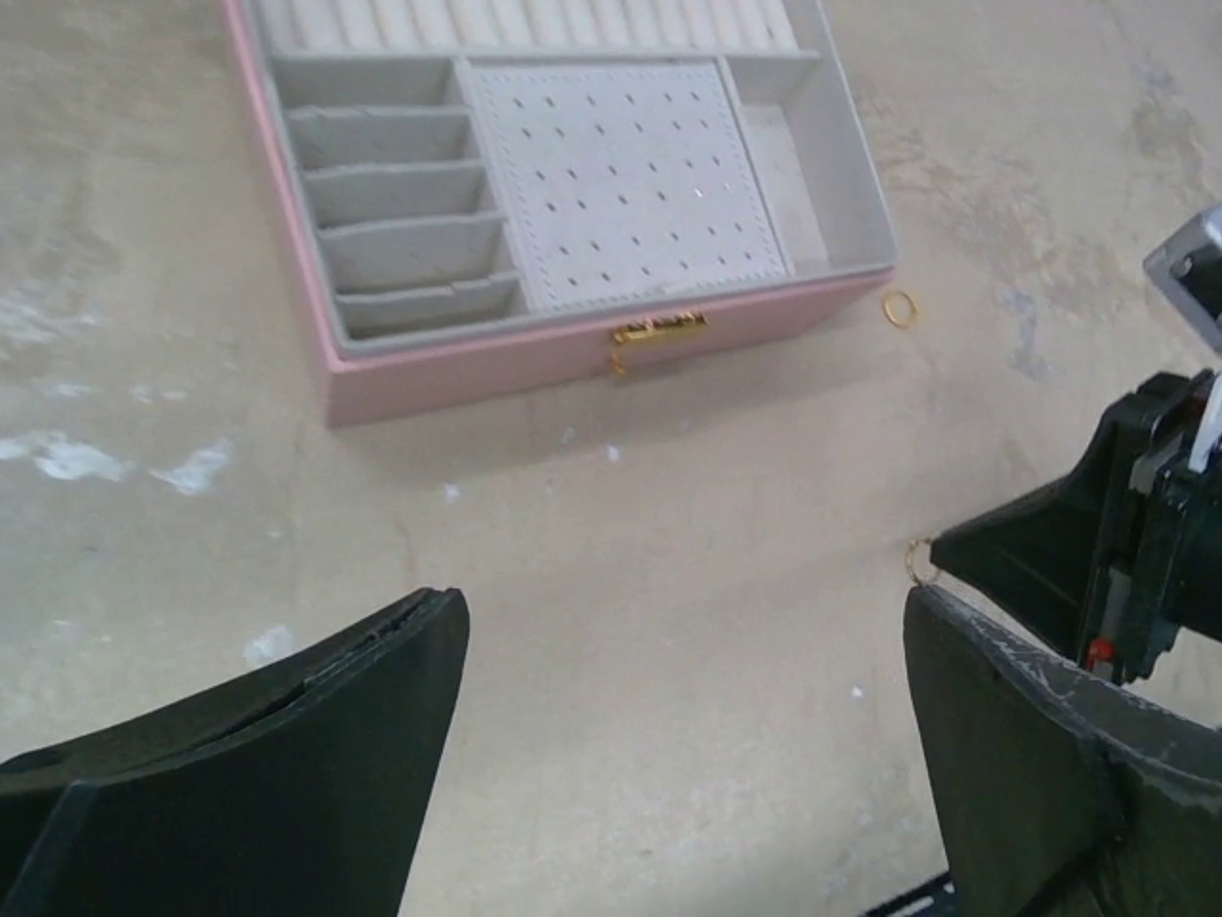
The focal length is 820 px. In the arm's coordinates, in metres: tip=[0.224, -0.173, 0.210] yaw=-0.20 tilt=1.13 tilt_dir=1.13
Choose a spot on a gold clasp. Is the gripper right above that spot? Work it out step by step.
Gold clasp: at (680, 325)
Going straight down, the gripper lands at: (469, 638)
Gap right in the picture ≈ 0.055 m
Gap up in the picture ≈ 0.113 m
Picture right, in the arm's axes = (cos(yaw), sin(yaw)) = (cos(-0.20), sin(-0.20)) = (0.980, -0.199)
Picture up, in the arm's axes = (-sin(yaw), cos(yaw)) = (0.199, 0.980)
Move = gap right * picture right + gap up * picture up = 0.055 * (0.980, -0.199) + 0.113 * (0.199, 0.980) = (0.076, 0.100) m
Goal = tip + move = (0.224, -0.173) + (0.076, 0.100) = (0.300, -0.073) m
Length of the move = sqrt(0.076^2 + 0.100^2) = 0.126 m
Lined up (within 0.02 m)? 0.126 >= 0.02, so no
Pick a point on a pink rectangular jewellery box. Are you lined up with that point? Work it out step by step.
Pink rectangular jewellery box: at (573, 170)
Going straight down, the gripper lands at: (469, 638)
Gap right in the picture ≈ 0.009 m
Gap up in the picture ≈ 0.162 m
Picture right, in the arm's axes = (cos(yaw), sin(yaw)) = (cos(-0.20), sin(-0.20)) = (0.980, -0.199)
Picture up, in the arm's axes = (-sin(yaw), cos(yaw)) = (0.199, 0.980)
Move = gap right * picture right + gap up * picture up = 0.009 * (0.980, -0.199) + 0.162 * (0.199, 0.980) = (0.041, 0.157) m
Goal = tip + move = (0.224, -0.173) + (0.041, 0.157) = (0.265, -0.016) m
Length of the move = sqrt(0.041^2 + 0.157^2) = 0.162 m
Lined up (within 0.02 m)? 0.162 >= 0.02, so no
